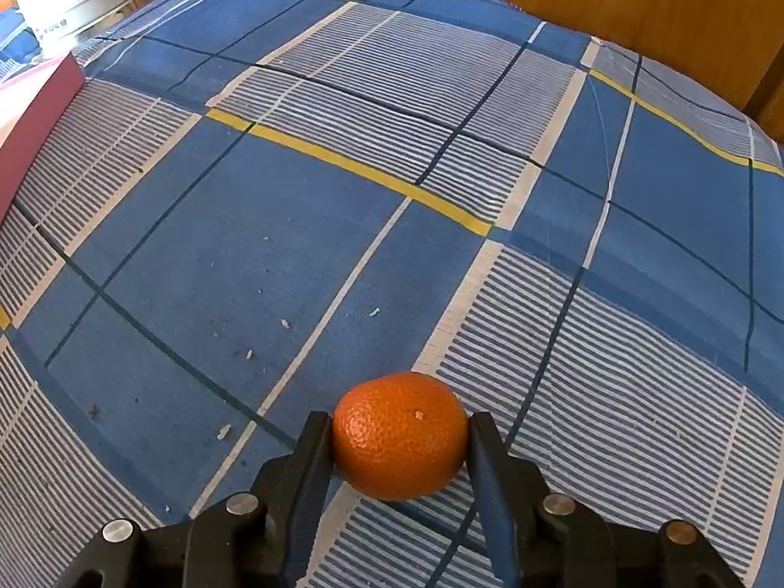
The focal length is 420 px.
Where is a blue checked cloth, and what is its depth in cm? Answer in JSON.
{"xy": [298, 188], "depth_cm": 17.5}
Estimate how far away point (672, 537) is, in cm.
6.1
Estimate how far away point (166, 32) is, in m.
0.237
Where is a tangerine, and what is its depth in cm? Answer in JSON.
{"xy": [402, 427], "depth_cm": 10.3}
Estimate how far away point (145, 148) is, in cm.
18.6
